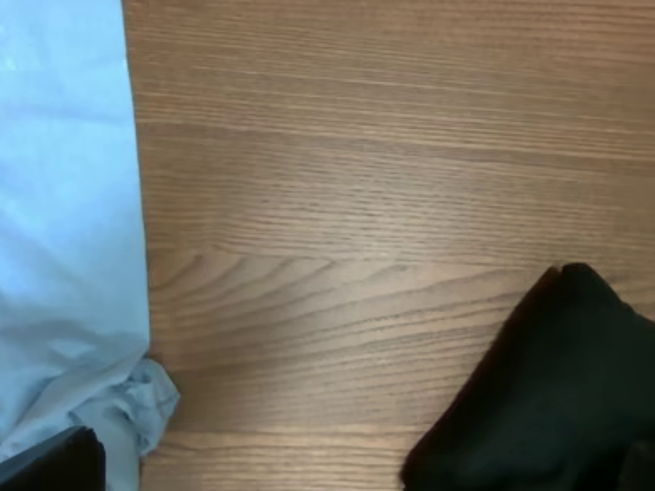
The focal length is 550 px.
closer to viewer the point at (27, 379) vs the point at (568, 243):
The point at (27, 379).
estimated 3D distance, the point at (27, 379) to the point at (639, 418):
43.5cm.
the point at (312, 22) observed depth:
40.9cm.
